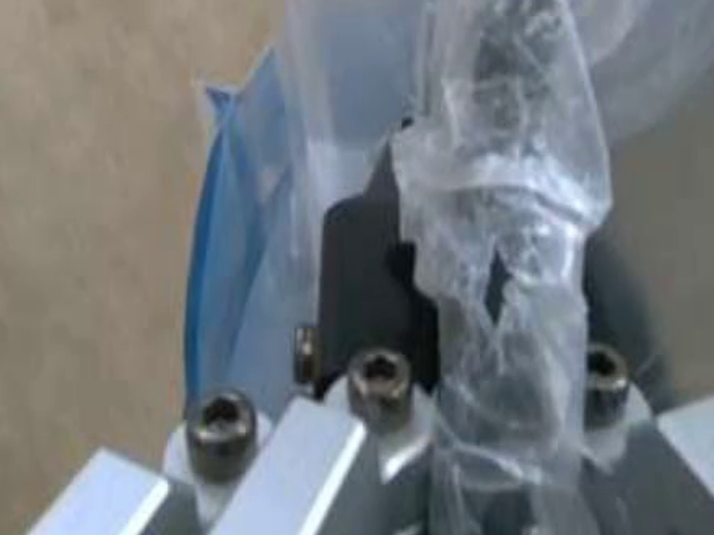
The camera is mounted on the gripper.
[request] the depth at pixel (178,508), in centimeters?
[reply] 8.7 centimeters
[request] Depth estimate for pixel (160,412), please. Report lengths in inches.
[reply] 18.5 inches
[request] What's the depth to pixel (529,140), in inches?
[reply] 4.1 inches
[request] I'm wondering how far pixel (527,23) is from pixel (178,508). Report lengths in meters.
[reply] 0.063 meters
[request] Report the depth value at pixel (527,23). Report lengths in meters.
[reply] 0.104 meters
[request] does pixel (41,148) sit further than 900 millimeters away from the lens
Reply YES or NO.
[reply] NO
